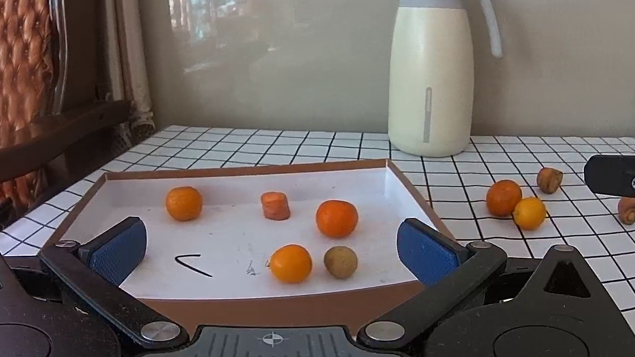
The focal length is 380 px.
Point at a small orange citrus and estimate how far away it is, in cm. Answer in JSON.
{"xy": [291, 263], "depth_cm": 28.8}
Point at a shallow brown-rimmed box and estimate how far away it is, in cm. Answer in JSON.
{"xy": [354, 307], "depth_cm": 22.3}
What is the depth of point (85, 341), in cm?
5.3
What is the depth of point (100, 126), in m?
0.635
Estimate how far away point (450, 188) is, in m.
0.434
